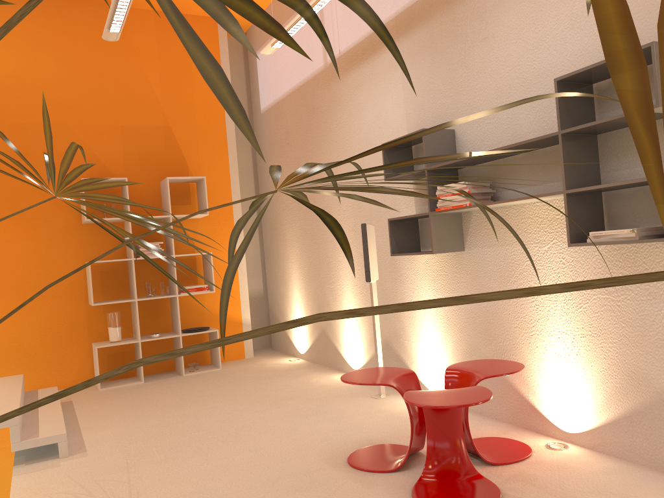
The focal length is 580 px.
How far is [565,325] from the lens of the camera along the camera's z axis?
3.04 m

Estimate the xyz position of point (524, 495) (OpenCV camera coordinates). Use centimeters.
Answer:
(84, 107, 250)

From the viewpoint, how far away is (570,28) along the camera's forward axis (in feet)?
9.46

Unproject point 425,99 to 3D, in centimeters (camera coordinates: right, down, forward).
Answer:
(64, -103, 396)

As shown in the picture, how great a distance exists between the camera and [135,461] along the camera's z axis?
11.0 ft

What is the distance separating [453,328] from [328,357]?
199cm

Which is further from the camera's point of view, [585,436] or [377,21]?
[585,436]

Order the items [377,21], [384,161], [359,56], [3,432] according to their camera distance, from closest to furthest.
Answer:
[377,21] < [384,161] < [359,56] < [3,432]

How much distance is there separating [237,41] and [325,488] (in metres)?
5.82

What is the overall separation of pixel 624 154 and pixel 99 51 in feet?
17.0

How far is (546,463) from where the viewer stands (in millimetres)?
2830

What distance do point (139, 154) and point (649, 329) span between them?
5040mm

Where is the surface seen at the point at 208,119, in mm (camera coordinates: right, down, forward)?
(-1370, -1435, 6379)

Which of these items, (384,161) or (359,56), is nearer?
(384,161)

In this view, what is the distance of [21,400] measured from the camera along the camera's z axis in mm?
4083

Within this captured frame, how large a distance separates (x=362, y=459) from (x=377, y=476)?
0.23 m

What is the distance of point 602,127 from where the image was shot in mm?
2594

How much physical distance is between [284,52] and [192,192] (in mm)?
1788

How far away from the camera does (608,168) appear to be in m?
2.75

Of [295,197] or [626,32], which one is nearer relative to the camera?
[626,32]

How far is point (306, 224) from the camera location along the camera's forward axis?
5817 mm

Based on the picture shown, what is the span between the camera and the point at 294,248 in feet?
20.1

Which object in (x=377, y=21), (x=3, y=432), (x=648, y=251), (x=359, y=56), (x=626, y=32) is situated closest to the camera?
(x=626, y=32)
